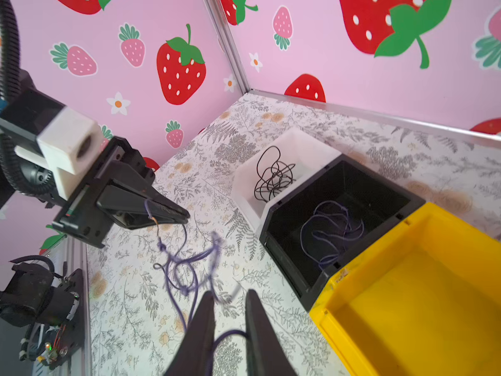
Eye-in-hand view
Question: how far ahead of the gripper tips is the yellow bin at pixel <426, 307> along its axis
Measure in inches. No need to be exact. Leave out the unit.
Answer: 4

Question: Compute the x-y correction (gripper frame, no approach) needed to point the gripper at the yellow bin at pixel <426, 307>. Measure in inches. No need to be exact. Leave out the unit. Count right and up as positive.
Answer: 9, -5

